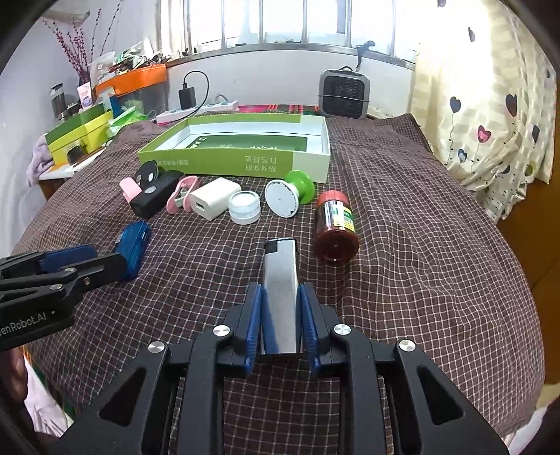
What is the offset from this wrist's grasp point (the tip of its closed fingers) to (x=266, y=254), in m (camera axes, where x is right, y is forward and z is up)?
(-0.009, 0.006, 0.024)

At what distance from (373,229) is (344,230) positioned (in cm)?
4.2

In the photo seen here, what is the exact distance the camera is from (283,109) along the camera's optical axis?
1.772 feet

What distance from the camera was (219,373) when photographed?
0.190 ft

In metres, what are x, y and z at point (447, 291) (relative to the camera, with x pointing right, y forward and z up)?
(0.127, 0.121, -0.042)

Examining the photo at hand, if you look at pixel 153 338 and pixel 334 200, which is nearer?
pixel 153 338

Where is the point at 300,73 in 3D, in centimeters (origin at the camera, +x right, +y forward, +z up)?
(6.9, 53.6, 50.6)

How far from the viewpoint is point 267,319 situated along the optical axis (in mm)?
102

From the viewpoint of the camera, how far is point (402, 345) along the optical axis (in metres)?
0.061

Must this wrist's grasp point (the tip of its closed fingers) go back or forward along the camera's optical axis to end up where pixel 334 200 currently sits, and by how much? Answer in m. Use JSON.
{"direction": "forward", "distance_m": 0.027}

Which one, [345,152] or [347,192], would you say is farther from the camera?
[345,152]

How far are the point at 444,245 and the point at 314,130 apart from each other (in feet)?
0.839

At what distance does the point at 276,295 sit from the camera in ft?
0.365

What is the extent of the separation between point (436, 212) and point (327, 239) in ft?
0.487

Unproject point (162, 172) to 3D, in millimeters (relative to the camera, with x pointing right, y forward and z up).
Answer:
(-148, 238, 80)

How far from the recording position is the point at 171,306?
12.3 cm

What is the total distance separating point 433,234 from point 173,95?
92.7cm

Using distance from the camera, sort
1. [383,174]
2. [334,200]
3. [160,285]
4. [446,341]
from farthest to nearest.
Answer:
1. [383,174]
2. [334,200]
3. [160,285]
4. [446,341]

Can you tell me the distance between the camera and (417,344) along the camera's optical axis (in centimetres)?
10.1

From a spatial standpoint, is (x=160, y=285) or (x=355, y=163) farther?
(x=355, y=163)

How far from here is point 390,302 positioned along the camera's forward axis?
124mm

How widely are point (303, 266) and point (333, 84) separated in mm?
446

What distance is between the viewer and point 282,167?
0.217 metres

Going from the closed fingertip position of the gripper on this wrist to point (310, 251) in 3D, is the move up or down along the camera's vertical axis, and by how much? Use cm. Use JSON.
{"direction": "up", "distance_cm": 2.4}

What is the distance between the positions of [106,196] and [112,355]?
22.6cm

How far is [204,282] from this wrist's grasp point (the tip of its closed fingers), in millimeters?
52

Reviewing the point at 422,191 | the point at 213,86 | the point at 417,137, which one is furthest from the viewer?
the point at 213,86
